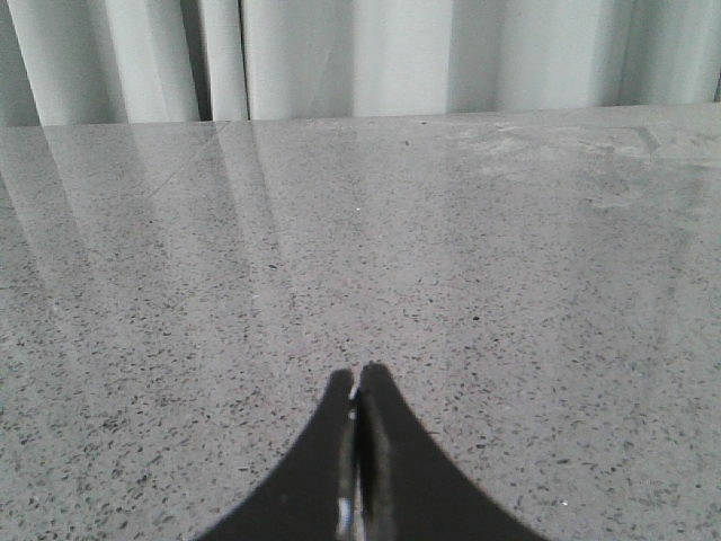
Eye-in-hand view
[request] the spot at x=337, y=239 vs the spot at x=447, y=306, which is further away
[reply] the spot at x=337, y=239
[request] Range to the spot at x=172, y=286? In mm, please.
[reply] 319 mm
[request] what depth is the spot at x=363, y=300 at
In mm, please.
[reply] 296 mm
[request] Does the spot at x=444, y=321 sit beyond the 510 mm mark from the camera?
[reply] no
